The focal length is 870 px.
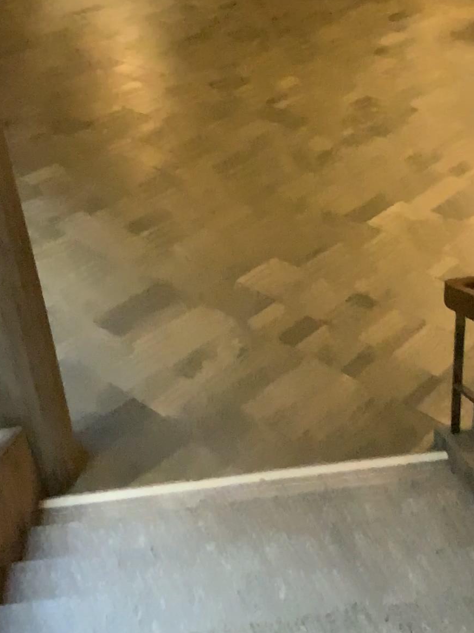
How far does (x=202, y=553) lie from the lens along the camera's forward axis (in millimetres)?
3514

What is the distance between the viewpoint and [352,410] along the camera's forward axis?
4739mm

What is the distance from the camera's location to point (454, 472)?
4005mm

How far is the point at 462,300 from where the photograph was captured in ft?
11.8

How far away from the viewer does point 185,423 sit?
480 cm

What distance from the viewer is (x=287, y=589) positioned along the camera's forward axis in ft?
10.2

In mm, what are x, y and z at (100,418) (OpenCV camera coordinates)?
(-750, 559, 4885)

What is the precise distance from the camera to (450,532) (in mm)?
3391

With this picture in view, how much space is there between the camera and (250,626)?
114 inches

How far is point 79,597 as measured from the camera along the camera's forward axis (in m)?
3.25
